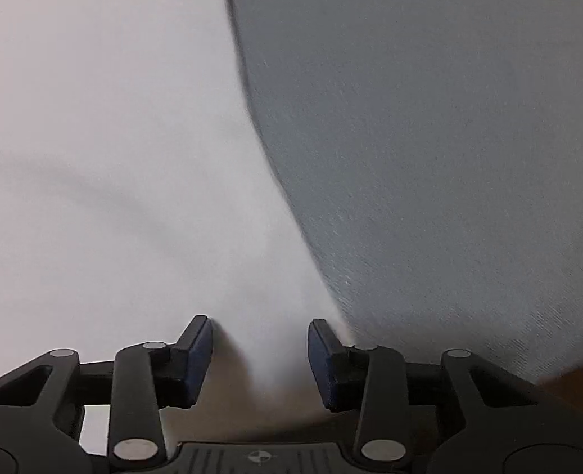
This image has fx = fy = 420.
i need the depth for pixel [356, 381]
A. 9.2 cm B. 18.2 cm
A
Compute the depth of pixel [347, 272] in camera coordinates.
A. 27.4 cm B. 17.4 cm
B
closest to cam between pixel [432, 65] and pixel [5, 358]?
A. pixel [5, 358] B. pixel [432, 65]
A
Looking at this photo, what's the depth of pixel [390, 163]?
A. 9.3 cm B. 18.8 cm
B
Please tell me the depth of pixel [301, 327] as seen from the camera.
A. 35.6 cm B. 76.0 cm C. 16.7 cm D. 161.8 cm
C
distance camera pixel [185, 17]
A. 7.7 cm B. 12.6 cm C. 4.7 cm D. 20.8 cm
D
